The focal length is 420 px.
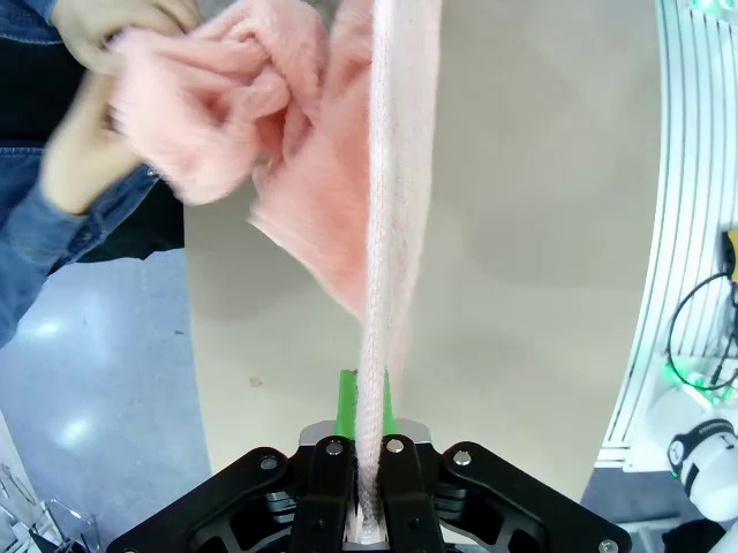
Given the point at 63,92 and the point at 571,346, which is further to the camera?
the point at 571,346

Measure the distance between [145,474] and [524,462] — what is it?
216.0cm

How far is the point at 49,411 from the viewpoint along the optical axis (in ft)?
6.60

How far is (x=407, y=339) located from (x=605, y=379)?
26.6cm

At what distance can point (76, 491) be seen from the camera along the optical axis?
218.7 cm

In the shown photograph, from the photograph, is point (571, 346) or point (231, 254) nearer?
point (571, 346)

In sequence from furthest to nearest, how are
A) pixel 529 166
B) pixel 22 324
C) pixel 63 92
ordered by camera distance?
pixel 22 324
pixel 529 166
pixel 63 92

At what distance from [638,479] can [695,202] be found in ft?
5.31

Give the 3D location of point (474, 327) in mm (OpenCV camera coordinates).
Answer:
(127, 53, 484)

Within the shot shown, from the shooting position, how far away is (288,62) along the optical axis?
1.070ft

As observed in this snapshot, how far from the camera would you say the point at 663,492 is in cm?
149.1

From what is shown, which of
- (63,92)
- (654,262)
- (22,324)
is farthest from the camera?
(22,324)

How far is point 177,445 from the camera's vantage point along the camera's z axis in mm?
1785

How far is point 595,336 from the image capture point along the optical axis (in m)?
0.46

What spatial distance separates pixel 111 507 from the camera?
211.5cm

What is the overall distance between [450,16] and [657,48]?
258mm

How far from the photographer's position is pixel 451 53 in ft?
1.35

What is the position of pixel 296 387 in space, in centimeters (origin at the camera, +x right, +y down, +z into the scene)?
(-9.6, 14.2, 54.9)

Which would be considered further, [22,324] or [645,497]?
[22,324]

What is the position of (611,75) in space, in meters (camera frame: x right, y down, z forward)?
(0.280, -0.238, 0.380)

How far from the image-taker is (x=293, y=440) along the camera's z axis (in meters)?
0.57

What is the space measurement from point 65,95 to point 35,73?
1.75 inches

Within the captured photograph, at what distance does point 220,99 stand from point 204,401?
18.24 inches
